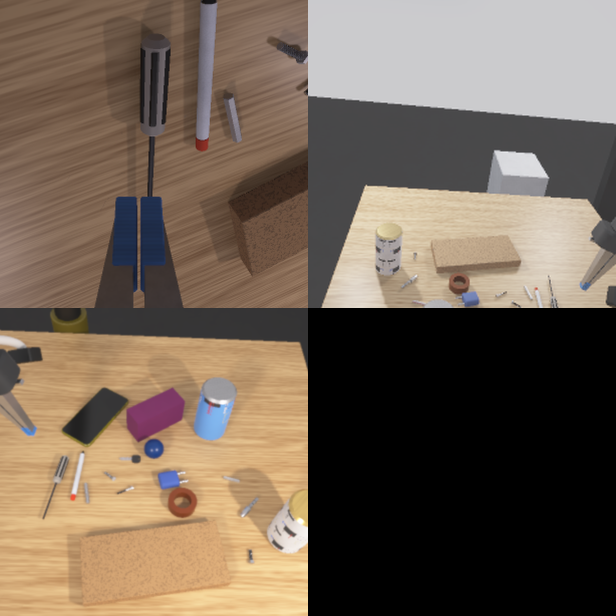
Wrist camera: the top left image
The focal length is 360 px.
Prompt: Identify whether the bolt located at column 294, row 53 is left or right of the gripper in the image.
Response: right

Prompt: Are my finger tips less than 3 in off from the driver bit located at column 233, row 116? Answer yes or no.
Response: no

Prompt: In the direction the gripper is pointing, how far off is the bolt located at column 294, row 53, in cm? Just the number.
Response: 13.0

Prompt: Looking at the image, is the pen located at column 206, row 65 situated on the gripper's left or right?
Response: right

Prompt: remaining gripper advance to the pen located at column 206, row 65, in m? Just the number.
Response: 0.108

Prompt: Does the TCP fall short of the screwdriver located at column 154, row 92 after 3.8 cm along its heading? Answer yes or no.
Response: yes

